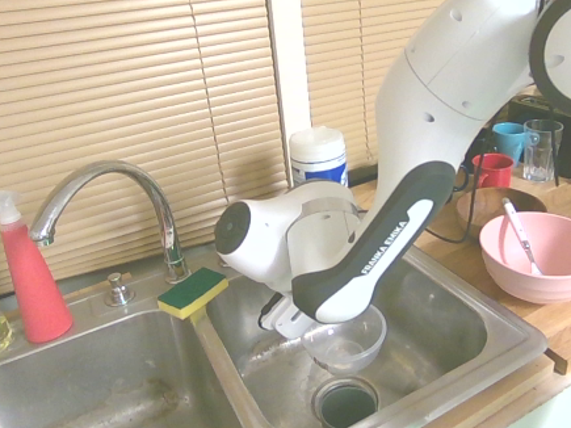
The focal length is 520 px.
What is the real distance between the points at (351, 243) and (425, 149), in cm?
13.4
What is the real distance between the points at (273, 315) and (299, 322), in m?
0.05
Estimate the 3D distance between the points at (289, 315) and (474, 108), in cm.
44.9
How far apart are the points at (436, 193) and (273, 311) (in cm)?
37.2
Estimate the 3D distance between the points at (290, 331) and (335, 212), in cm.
26.2
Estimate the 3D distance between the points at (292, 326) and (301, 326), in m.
0.02
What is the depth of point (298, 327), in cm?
79.4
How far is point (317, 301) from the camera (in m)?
0.57
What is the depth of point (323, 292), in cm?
56.7
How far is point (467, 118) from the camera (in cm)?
47.4
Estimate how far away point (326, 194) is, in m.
0.64
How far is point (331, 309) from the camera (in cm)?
57.7
